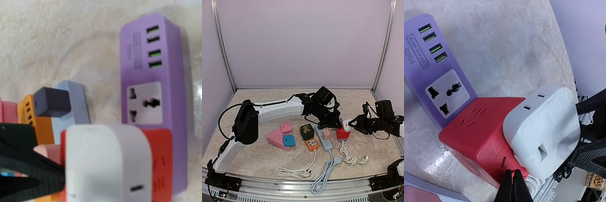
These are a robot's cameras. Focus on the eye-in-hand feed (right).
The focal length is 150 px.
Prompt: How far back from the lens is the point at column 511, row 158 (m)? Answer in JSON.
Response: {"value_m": 0.095}

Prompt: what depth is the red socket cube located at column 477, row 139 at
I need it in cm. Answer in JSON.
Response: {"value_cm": 8.9}

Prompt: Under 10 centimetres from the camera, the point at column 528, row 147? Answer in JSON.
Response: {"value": true}

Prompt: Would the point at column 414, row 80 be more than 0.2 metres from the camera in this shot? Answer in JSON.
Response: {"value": false}

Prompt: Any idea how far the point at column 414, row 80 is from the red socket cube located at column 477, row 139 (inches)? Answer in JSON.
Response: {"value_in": 2.8}

